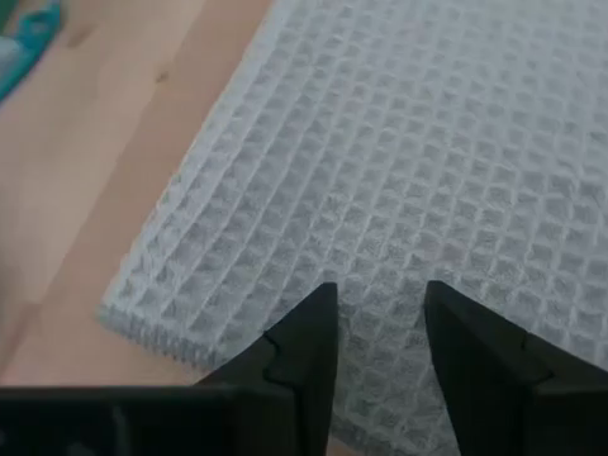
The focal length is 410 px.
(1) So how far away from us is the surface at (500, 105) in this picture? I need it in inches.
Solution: 5.0
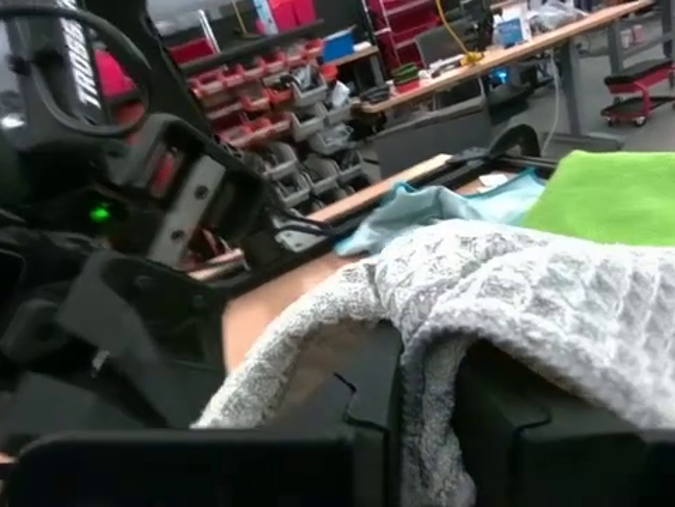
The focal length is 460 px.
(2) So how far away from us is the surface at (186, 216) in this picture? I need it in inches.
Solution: 7.8
